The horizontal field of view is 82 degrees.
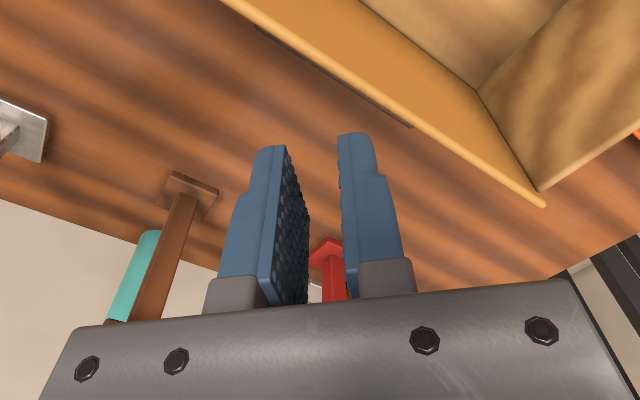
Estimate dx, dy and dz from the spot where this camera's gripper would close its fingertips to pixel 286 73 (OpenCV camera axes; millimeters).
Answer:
(-21, -69, 89)

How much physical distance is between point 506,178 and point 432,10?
0.096m

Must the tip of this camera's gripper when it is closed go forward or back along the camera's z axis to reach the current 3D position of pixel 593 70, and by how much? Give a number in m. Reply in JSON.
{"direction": "forward", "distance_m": 0.022}

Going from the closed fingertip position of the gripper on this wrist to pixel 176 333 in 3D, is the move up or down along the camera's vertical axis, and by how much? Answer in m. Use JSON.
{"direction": "down", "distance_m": 0.032}

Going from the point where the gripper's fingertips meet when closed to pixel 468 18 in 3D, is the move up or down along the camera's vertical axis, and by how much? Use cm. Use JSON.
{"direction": "up", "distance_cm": 8.5}

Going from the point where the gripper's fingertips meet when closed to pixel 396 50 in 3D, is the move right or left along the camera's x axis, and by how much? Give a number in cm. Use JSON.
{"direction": "right", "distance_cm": 3.3}

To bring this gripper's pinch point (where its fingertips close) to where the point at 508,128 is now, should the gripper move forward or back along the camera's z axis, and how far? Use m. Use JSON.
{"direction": "forward", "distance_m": 0.048}

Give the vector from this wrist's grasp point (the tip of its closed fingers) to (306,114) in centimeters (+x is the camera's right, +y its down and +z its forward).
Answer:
(-1.0, -4.9, 10.9)

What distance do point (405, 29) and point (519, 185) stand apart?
0.099 m

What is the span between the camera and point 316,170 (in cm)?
27.4

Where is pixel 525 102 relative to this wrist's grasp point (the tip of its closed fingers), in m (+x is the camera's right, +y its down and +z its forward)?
(0.098, -0.040, 0.046)

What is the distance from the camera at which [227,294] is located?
0.080 m

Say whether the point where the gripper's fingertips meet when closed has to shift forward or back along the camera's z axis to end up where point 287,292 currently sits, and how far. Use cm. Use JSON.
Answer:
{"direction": "back", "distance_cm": 3.5}

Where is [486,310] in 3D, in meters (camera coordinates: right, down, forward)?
(0.028, 0.018, 0.061)

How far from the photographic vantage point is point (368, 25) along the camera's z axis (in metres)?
0.162

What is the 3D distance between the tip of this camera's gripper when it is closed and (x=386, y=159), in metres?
0.146

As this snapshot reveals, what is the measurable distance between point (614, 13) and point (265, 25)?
0.153m

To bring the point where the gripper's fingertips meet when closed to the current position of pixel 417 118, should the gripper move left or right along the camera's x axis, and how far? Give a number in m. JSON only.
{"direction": "right", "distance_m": 0.032}

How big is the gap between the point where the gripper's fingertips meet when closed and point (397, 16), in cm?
10.8

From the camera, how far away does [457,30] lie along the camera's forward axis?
0.190m
